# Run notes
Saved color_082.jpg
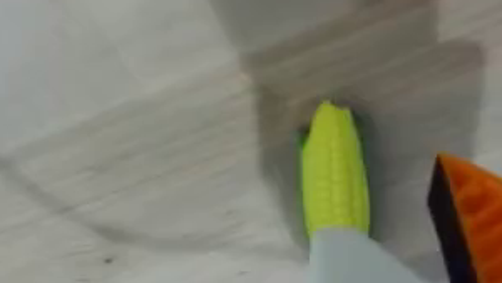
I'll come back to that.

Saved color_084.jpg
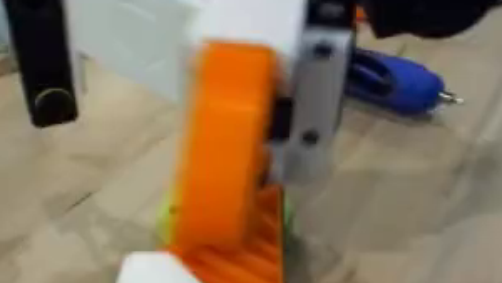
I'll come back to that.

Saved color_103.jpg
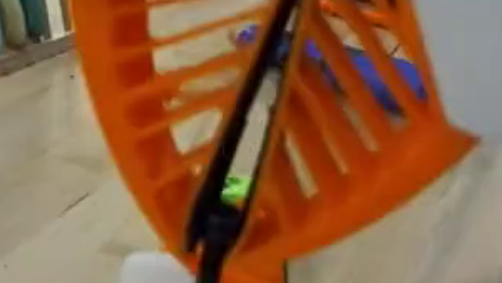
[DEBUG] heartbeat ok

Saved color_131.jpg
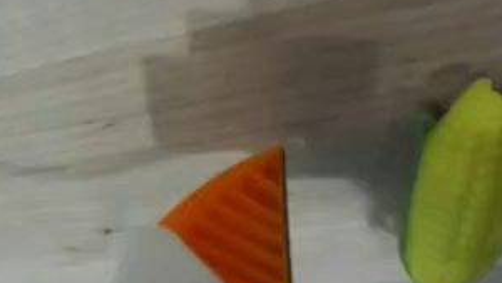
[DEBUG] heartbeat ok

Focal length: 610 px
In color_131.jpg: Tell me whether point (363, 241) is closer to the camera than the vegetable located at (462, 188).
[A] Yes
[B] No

B

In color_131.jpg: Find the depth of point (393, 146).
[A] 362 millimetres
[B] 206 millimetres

B

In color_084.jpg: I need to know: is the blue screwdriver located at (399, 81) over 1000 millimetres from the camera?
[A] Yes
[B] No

B

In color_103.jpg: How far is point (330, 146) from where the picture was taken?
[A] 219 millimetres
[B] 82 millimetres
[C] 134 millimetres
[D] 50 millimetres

C

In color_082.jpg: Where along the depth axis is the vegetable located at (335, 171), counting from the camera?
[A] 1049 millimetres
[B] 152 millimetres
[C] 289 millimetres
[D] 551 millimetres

C

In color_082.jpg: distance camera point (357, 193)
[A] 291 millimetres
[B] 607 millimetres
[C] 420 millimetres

A

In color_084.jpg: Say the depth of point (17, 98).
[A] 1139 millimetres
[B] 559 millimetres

B

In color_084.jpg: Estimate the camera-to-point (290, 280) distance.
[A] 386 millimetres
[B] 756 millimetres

A

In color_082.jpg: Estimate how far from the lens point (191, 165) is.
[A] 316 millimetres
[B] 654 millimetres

A

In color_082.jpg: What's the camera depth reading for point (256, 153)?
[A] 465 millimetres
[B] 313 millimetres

B

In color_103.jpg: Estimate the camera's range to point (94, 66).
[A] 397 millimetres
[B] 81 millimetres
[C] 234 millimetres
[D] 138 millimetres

D

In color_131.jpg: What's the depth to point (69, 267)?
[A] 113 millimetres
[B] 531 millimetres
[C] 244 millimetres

C

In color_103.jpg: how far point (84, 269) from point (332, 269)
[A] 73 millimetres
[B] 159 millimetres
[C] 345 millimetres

B

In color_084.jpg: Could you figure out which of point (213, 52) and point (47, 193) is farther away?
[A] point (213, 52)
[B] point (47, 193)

B

